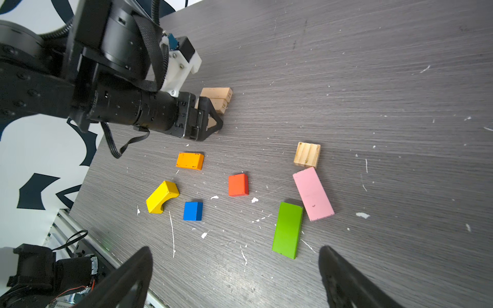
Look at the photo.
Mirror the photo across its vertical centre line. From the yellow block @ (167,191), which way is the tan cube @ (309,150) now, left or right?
left

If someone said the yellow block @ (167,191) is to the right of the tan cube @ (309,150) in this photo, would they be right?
no

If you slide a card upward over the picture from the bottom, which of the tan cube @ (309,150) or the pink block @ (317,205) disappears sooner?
the pink block

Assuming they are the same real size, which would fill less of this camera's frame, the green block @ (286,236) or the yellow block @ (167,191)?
the yellow block

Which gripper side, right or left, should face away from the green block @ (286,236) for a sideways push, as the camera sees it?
left

